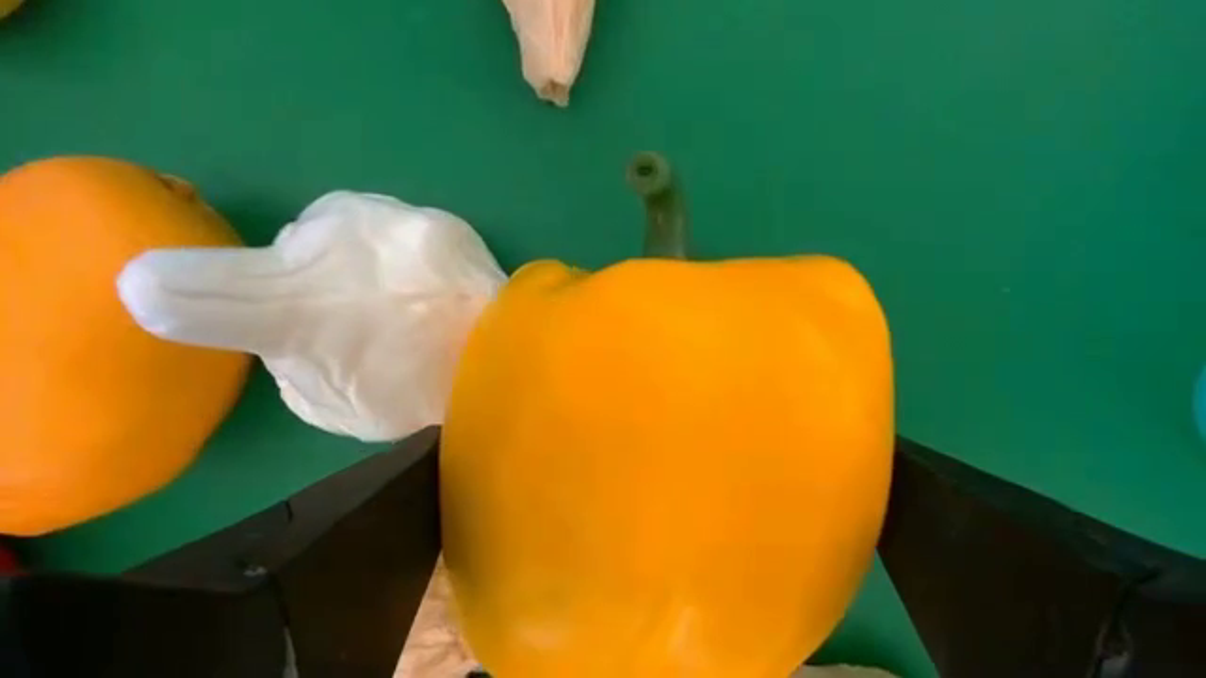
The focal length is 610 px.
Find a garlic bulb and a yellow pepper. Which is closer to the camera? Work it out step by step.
Garlic bulb: pixel (349, 302), depth ≈ 11.4 cm
Yellow pepper: pixel (668, 451), depth ≈ 7.8 cm
Compare the depths: 7.8 < 11.4
Answer: yellow pepper
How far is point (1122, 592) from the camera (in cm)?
5.5
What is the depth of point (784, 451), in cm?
7.9
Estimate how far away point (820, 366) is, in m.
0.080
